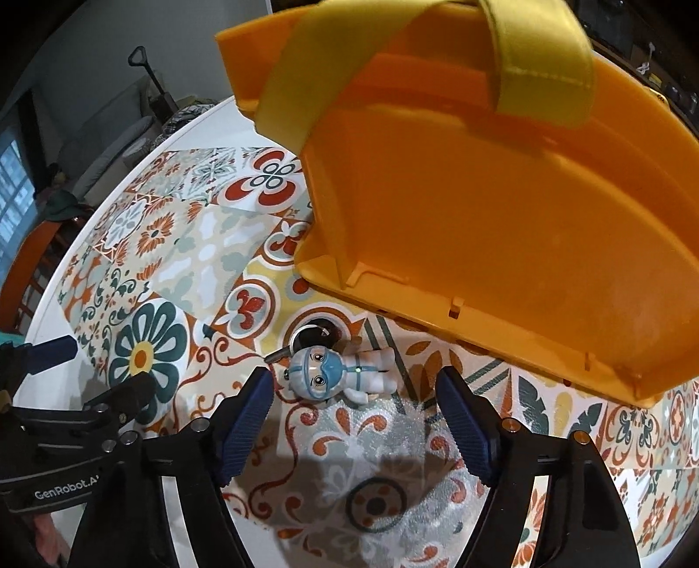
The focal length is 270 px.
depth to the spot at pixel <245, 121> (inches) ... 12.5
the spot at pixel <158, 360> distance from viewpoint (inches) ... 5.9
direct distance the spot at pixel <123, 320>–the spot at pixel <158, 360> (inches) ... 2.7
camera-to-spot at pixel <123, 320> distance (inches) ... 6.6
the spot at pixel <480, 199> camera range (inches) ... 2.8
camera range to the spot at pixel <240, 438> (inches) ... 3.1
